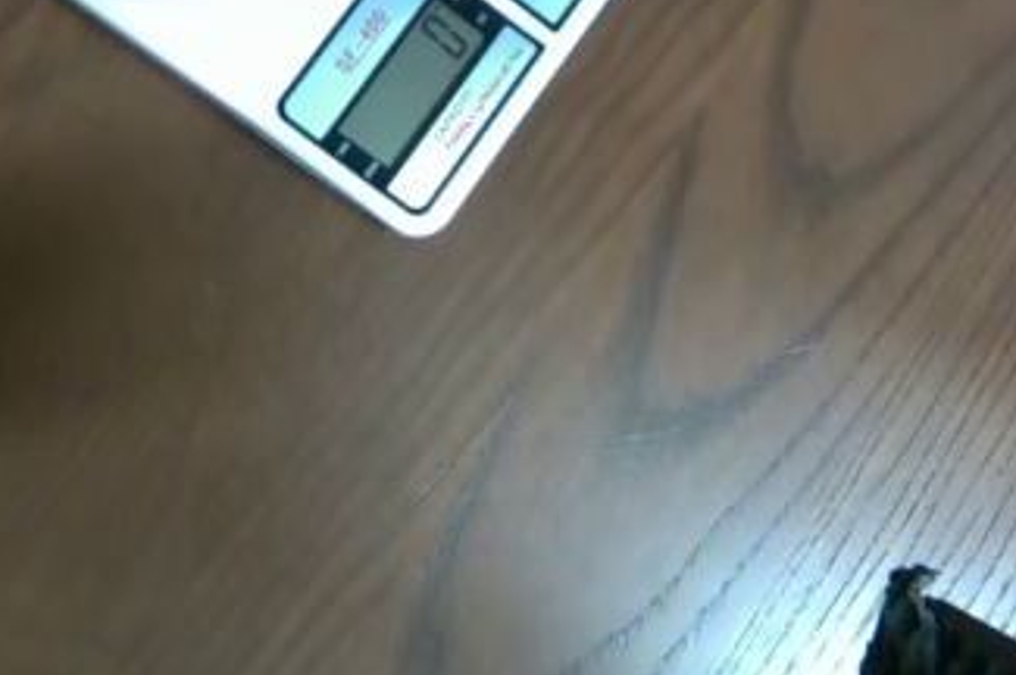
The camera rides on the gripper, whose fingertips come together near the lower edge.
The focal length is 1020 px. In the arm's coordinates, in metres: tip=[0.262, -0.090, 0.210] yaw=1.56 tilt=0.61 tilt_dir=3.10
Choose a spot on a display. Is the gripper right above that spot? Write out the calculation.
Display: pixel (401, 95)
Spot straight below the gripper: (375, 513)
Error right in the image ≈ 0.007 m
Error up in the image ≈ 0.125 m
Image right, in the arm's axes = (cos(yaw), sin(yaw)) = (cos(1.56), sin(1.56)) = (0.011, 1.000)
Image up, in the arm's axes = (-sin(yaw), cos(yaw)) = (-1.000, 0.011)
Move = error right × image right + error up × image up = 0.007 × (0.011, 1.000) + 0.125 × (-1.000, 0.011) = (-0.125, 0.008) m
Goal = tip + move = (0.262, -0.090) + (-0.125, 0.008) = (0.137, -0.082) m
Distance to move = √((-0.125)² + 0.008²) = 0.125 m
Lined up (within 0.02 m)? 0.125 ≥ 0.02, so no
